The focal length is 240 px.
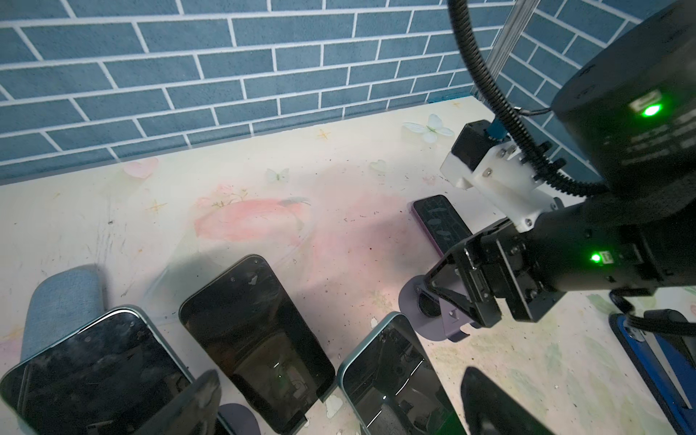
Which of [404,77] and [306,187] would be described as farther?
[404,77]

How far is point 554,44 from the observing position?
0.525m

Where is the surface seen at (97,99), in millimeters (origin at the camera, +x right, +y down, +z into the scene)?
(-373, -203, 379)

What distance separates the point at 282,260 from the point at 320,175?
6.92 inches

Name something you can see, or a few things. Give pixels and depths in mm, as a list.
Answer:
- propped phones (259, 331): 202 mm

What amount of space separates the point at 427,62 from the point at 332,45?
0.249 m

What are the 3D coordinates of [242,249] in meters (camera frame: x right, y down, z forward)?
(-0.142, 0.016, 0.360)

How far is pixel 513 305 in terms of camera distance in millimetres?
174

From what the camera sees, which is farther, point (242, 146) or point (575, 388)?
point (242, 146)

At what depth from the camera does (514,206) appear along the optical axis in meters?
0.186

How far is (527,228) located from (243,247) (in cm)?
33.5

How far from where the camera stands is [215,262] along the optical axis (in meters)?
0.345

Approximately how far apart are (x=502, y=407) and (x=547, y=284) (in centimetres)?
13.7

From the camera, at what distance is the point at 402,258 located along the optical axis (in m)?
0.376

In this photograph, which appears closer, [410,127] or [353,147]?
[353,147]

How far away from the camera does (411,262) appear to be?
0.374 meters

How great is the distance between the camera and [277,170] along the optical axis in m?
0.450

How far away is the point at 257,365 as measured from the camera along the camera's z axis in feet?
0.665
